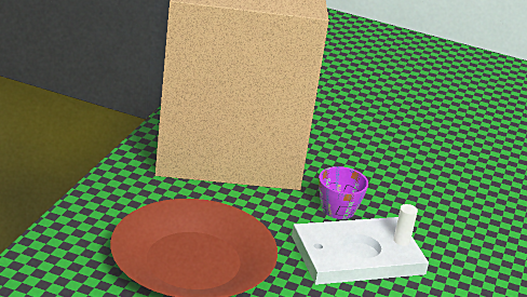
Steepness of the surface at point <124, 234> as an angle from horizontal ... 30 deg
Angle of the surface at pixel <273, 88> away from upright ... 0 deg
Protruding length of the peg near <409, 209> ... 4.1 centimetres
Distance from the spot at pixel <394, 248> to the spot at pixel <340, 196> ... 8.7 centimetres
